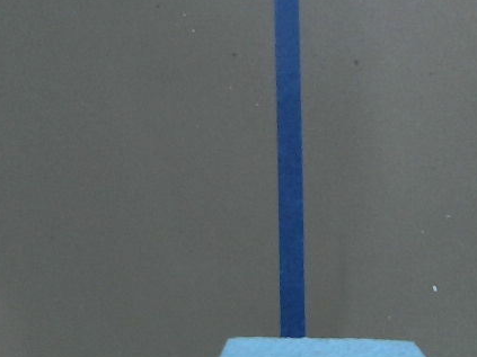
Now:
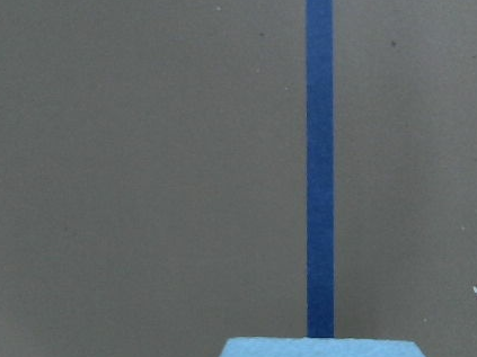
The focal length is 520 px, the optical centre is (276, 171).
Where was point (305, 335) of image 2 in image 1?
[278, 334]
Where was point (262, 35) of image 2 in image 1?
[234, 55]
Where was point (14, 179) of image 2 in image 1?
[1, 193]
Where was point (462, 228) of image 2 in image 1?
[422, 232]
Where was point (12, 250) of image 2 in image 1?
[0, 260]
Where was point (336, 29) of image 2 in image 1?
[303, 49]
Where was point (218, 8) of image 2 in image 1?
[192, 30]
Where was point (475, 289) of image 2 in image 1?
[435, 288]
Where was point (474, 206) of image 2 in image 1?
[432, 212]
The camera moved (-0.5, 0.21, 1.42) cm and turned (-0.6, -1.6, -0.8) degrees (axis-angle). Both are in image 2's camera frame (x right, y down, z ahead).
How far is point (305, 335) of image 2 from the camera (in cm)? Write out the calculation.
Match in image 1: (278, 334)
Lens distortion: small
With the camera's turn undone = (278, 334) rotated by (0.6, 1.6, 0.8) degrees = (290, 328)
Disparity in x = 290 - 305 = -15 px
Pixels from centre = 290 - 276 = 14 px
Depth = (focal length * move right - pixels from centre * move ahead) / disparity = (520 * (-0.5) - 14 * 1.42) / (-15) = (-260 - 19.88) / (-15) = -279.88 / (-15) = 18.7 cm
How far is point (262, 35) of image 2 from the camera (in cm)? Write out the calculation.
Match in image 1: (234, 55)
Lens distortion: small
With the camera's turn undone = (234, 55) rotated by (0.6, 1.6, 0.8) degrees = (250, 49)
Disparity in y = 49 - 35 = 14 px
Pixels from centre = 49 - 171 = -122 px
Depth = (focal length * move down - pixels from centre * move ahead) / disparity = (520 * 0.21 - (-122) * 1.42) / 14 = (109.2 - (-173.24)) / 14 = 282.44 / 14 = 20.2 cm
